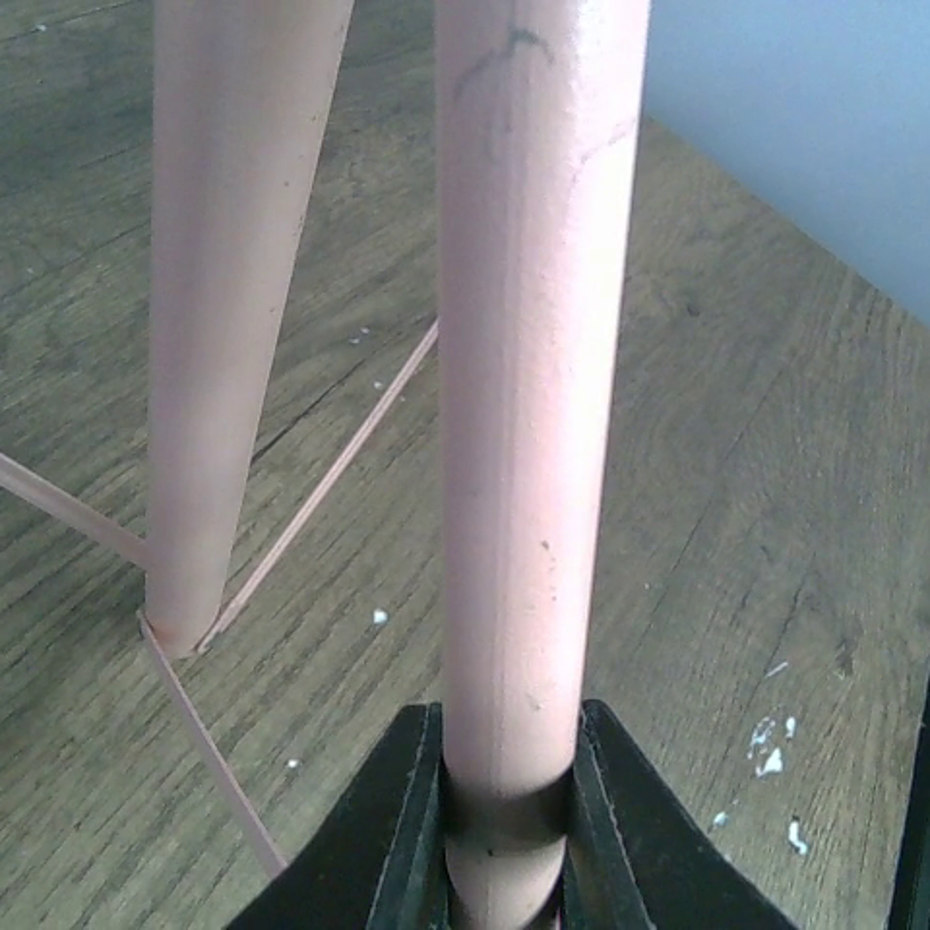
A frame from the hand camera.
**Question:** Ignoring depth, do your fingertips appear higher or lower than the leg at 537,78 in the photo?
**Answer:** lower

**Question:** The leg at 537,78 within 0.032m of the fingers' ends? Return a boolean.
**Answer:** false

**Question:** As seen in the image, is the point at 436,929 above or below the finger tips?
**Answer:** below

